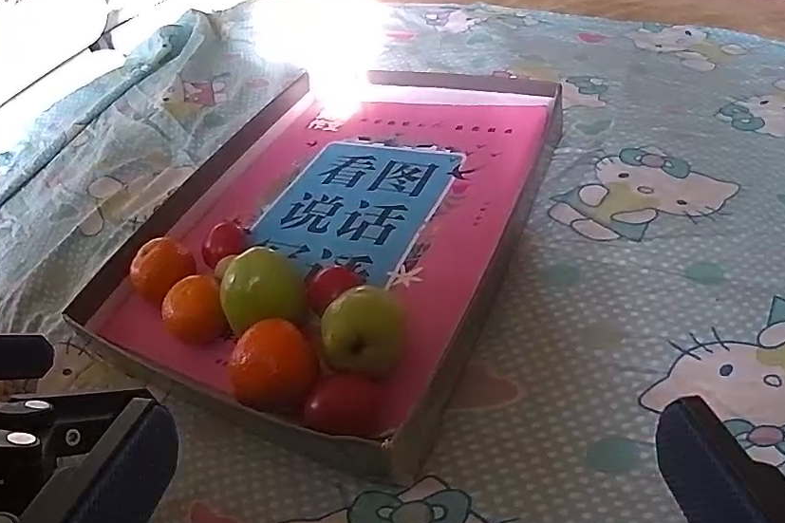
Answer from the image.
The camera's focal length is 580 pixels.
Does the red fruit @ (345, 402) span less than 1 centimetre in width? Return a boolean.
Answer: False
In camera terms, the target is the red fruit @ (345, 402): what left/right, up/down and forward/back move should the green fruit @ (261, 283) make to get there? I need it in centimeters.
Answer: 4.5 centimetres to the right, then 4.7 centimetres down, then 3.7 centimetres back
